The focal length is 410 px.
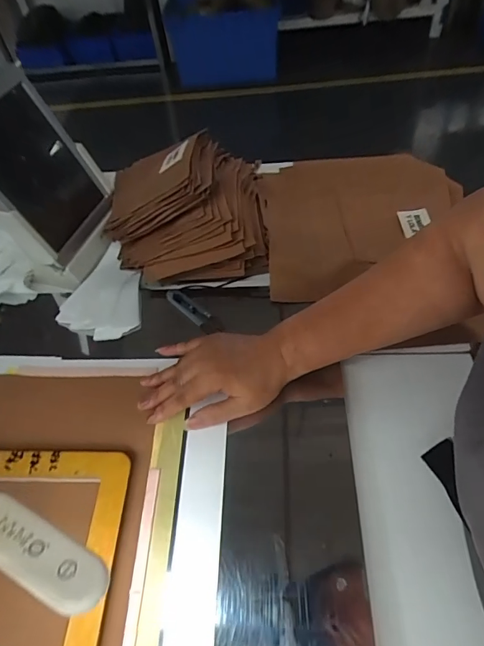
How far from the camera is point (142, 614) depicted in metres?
0.34

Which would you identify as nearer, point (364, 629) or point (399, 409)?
point (399, 409)

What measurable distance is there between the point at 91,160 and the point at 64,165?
0.212 feet

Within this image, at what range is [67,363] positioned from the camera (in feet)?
1.59

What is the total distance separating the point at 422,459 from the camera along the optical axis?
1.319 ft

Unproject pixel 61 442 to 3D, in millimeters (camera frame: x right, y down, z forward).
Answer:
(-189, 126, 435)

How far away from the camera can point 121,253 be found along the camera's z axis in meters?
0.57

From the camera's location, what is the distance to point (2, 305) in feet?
1.81

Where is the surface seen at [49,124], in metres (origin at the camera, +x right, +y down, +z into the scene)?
(-0.248, -0.256, 0.535)

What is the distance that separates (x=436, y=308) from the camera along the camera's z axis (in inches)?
14.84

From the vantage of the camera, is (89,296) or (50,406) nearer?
(50,406)

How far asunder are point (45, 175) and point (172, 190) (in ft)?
0.80

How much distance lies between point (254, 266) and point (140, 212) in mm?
167

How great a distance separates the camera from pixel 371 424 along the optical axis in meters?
0.43

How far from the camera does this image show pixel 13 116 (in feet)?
1.76

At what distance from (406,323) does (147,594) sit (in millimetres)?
326

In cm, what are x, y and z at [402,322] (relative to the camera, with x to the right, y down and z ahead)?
(15.0, -0.1, 38.8)

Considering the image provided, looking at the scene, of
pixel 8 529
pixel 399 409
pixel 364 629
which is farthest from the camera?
pixel 364 629

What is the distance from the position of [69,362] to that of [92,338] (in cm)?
4.1

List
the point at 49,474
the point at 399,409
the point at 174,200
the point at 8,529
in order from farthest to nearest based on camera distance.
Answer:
the point at 174,200, the point at 399,409, the point at 49,474, the point at 8,529

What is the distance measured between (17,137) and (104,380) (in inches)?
14.43

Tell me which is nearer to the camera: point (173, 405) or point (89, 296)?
point (173, 405)

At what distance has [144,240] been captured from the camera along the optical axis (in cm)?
55.3
